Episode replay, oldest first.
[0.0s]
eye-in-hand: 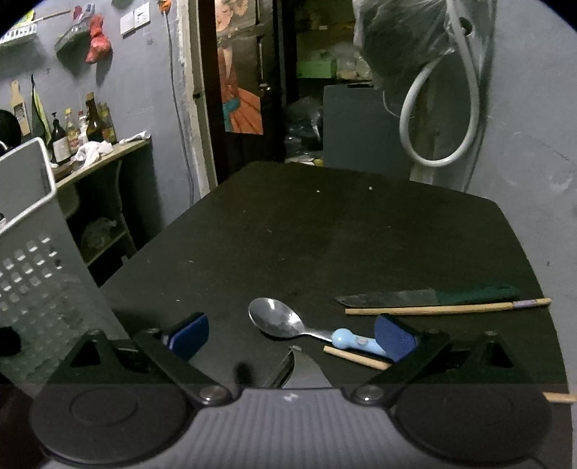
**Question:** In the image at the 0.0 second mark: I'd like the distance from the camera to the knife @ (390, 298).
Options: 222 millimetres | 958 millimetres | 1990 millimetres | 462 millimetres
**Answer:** 222 millimetres

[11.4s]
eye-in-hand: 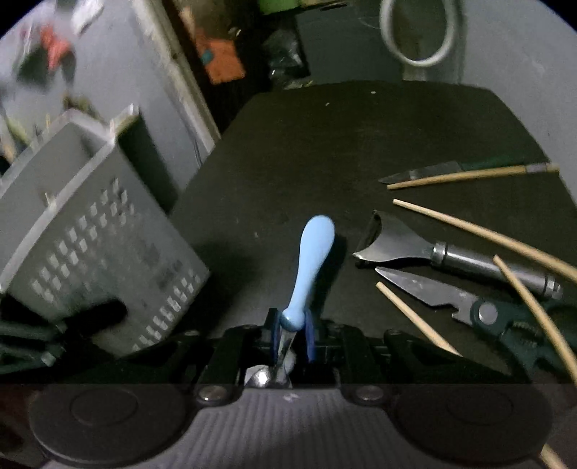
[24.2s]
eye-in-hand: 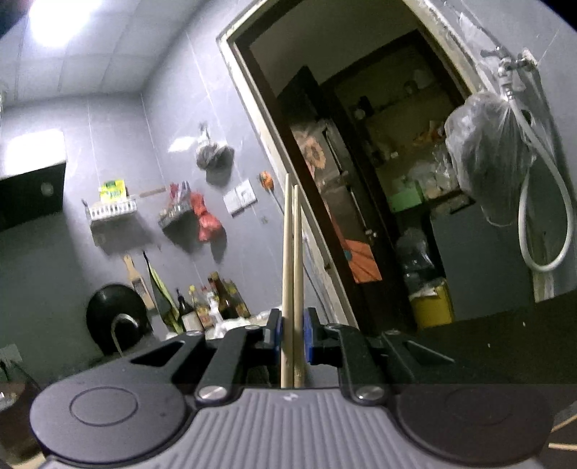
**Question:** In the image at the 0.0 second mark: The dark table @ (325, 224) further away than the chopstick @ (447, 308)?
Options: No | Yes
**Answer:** Yes

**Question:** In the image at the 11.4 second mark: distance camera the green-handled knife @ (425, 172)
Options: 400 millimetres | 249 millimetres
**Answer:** 249 millimetres

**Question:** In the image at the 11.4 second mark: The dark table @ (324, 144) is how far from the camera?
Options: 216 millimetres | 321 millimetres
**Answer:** 321 millimetres

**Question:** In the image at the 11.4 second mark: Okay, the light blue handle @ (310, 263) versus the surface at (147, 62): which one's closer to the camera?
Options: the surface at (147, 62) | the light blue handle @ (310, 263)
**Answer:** the light blue handle @ (310, 263)

